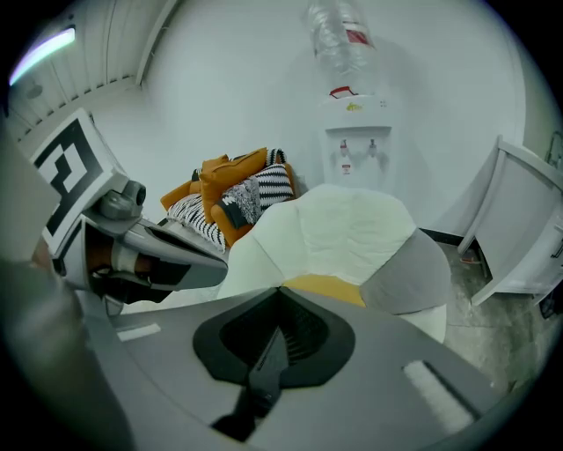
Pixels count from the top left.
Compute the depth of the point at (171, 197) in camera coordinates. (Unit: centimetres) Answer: 160.1 cm.
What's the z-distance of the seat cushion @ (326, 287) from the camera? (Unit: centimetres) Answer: 53.2 cm.
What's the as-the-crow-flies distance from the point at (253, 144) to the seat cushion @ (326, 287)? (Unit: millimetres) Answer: 1173 mm.
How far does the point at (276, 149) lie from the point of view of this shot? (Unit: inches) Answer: 38.1 in.
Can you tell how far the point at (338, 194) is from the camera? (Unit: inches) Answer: 19.4 in.
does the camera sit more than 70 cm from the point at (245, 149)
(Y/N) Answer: Y.
